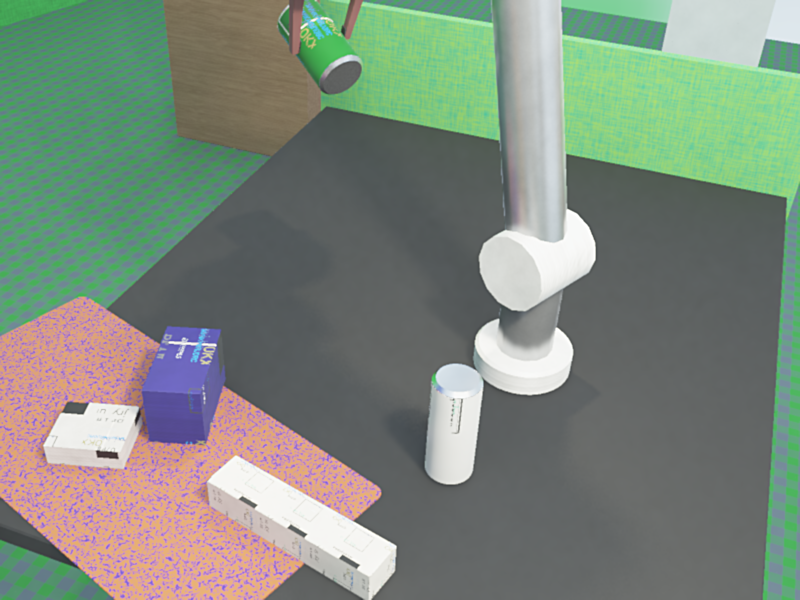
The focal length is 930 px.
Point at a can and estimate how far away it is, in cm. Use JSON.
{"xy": [453, 423], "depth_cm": 96.1}
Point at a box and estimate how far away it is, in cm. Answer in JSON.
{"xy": [184, 386], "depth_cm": 101.2}
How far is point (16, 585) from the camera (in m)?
1.97
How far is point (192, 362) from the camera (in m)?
1.04
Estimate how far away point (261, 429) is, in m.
1.07
